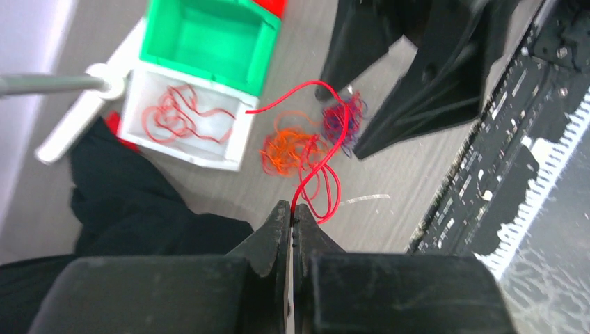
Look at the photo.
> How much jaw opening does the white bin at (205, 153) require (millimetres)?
roughly 119 millimetres
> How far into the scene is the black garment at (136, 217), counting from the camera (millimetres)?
It's about 456 millimetres away.
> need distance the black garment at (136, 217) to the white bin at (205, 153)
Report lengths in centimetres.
approx 14.2 centimetres
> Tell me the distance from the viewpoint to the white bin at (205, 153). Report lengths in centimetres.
Looks like 48.7 centimetres.
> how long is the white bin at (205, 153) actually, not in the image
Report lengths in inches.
7.4 inches end to end.
